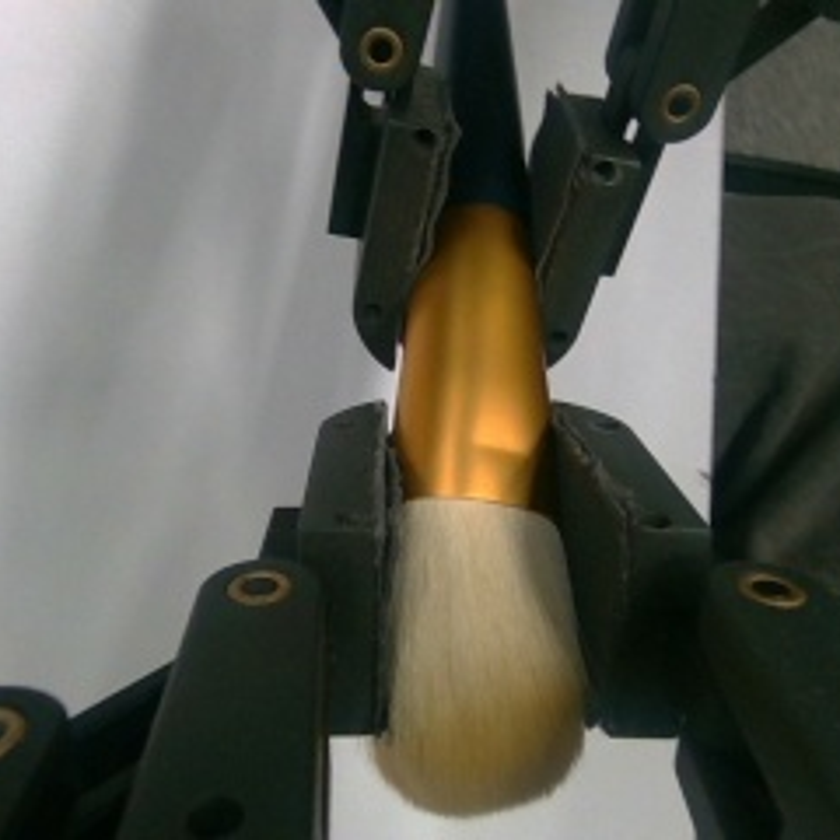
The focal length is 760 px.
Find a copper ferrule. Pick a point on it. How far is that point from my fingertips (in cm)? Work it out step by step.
Where the fingertips would meet: at (467, 470), depth ≈ 11.4 cm
Copper ferrule: at (470, 390), depth ≈ 9.7 cm
Ahead = object depth − fingertip depth = 9.7 − 11.4 = -1.7 cm
Right of the fingertips ≈ -0.1 cm
Down from the fingertips ≈ -1.1 cm
Total distance = √(ahead² + right² + down²) = √((-1.7)² + (-0.1)² + (-1.1)²) = 2.0 cm
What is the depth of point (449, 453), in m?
0.082
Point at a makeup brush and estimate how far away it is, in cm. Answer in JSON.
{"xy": [477, 750], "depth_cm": 6.5}
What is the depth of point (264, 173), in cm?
19.8
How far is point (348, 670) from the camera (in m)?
0.071
